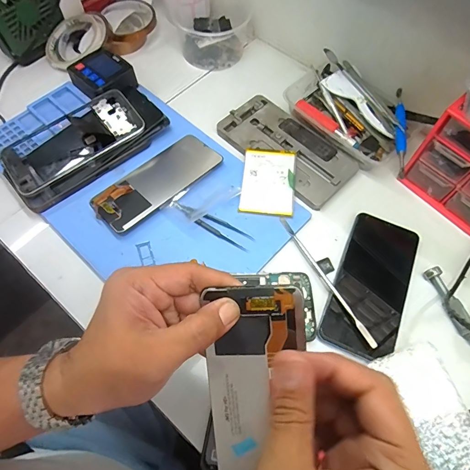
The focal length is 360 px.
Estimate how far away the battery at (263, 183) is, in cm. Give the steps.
Edge pixels: (265, 150), (265, 215)
Real span ≈ 7.9 cm
Apparent span = 215 - 150 = 65 px
Depth = focal length · real span / apparent span = 360 · 7.9 / 65 = 43.8 cm
